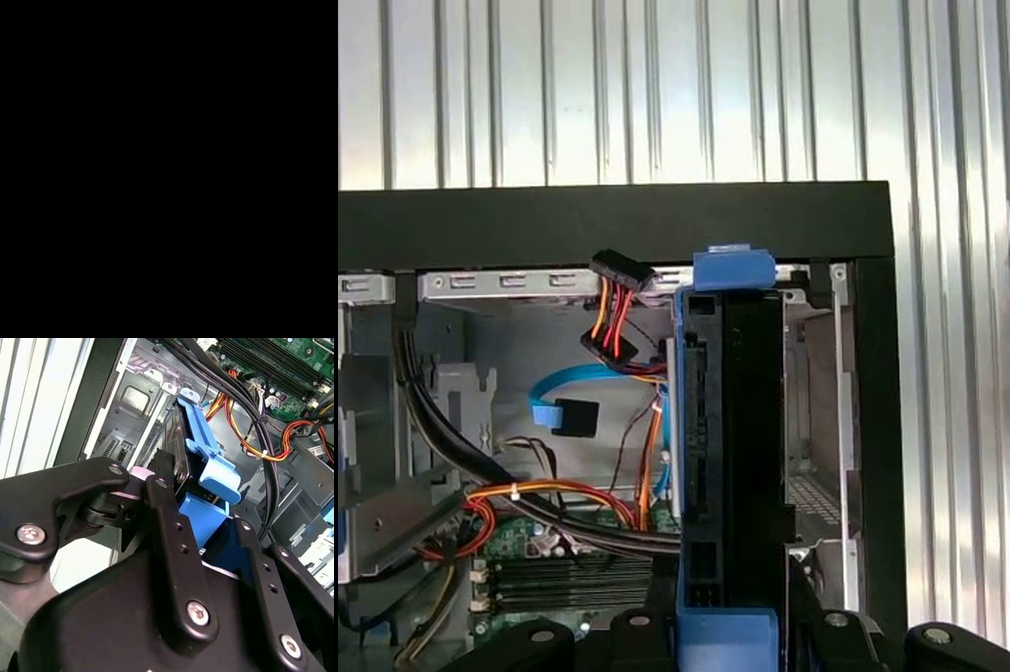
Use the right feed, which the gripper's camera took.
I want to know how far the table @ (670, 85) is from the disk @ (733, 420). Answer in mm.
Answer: 378mm.
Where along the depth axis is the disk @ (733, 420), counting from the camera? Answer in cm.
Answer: 11.6cm.
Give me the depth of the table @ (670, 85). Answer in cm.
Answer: 42.9cm.
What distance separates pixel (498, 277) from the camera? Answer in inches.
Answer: 9.8in.
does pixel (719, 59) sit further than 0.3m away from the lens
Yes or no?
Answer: Yes.
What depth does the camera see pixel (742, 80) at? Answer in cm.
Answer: 42.9cm.
